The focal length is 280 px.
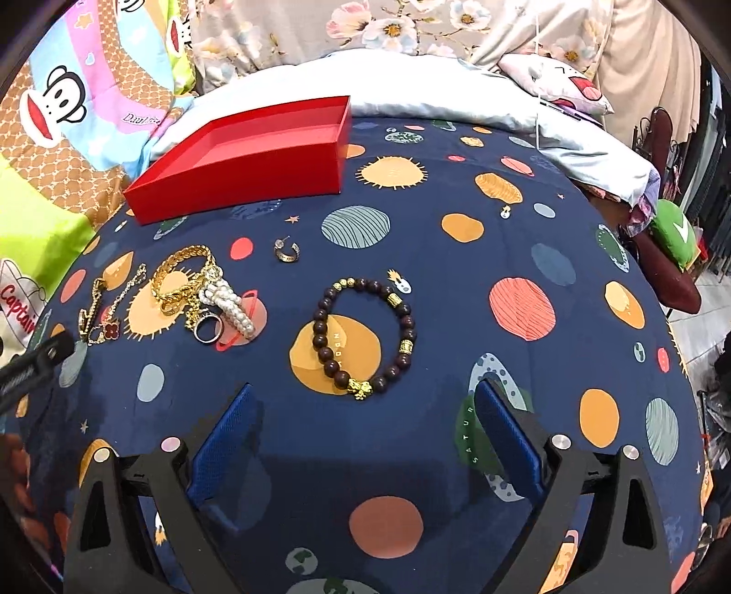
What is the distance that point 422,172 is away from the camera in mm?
262

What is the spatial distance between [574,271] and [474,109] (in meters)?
0.37

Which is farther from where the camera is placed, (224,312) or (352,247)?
(352,247)

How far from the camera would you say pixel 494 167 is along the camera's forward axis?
0.28 meters

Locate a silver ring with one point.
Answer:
(209, 328)

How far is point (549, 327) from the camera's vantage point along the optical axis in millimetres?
148

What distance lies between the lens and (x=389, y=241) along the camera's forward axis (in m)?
0.20

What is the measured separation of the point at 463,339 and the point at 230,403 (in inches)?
4.63

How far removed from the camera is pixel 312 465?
4.33 inches

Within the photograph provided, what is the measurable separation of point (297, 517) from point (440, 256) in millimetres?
174

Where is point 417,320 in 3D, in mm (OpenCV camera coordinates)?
(28, 7, 155)

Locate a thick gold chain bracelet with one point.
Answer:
[183, 279]

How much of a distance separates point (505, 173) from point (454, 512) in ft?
1.06

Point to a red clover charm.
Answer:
[112,331]

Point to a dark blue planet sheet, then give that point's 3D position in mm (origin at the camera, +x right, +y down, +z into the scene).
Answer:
[457, 283], at (56, -15, 171)

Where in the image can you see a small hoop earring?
[287,252]

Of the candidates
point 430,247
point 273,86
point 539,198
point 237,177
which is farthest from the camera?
point 273,86

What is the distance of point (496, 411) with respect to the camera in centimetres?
9.1

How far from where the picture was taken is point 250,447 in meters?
0.11

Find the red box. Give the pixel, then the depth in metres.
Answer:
[247, 169], 0.210 metres

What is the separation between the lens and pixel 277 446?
11.5cm

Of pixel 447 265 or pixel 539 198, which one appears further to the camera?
pixel 539 198

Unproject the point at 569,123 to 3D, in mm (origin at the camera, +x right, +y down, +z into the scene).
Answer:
(481, -438, 434)
